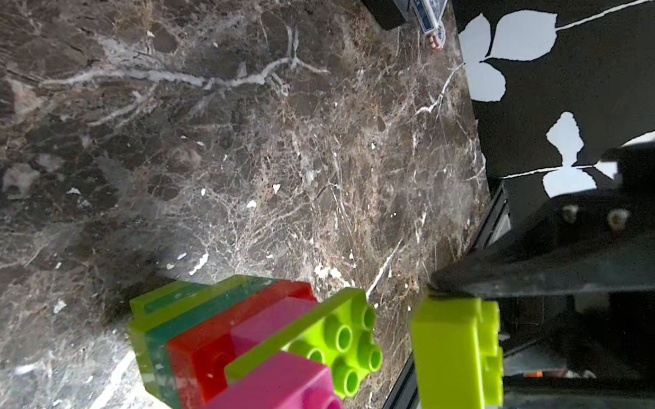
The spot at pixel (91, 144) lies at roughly 17.9 cm from the camera.
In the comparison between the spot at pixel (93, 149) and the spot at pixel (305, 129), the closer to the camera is the spot at pixel (93, 149).
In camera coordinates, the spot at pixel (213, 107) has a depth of 24.0 cm.
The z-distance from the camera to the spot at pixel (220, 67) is 24.7 cm.
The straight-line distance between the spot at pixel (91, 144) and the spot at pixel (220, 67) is 10.3 cm.
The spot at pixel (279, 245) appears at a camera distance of 27.7 cm.
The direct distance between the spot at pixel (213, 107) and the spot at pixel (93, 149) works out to 8.3 cm.
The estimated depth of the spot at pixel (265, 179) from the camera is 27.1 cm.
